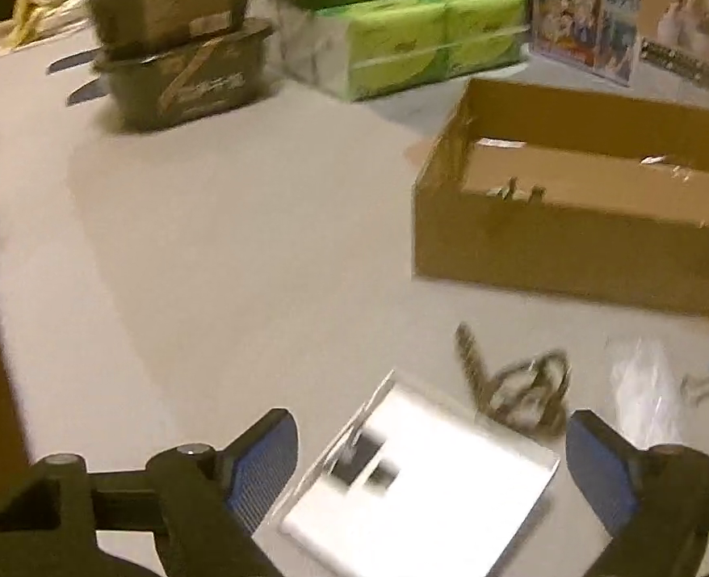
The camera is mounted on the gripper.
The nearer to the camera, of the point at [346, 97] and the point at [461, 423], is the point at [461, 423].
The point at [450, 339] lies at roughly 33.5 centimetres from the camera.
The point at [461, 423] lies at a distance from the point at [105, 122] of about 56.7 centimetres.
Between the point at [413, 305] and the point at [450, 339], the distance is 3.6 centimetres.
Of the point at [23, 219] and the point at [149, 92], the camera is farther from the point at [149, 92].
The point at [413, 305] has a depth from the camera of 36.0 centimetres.
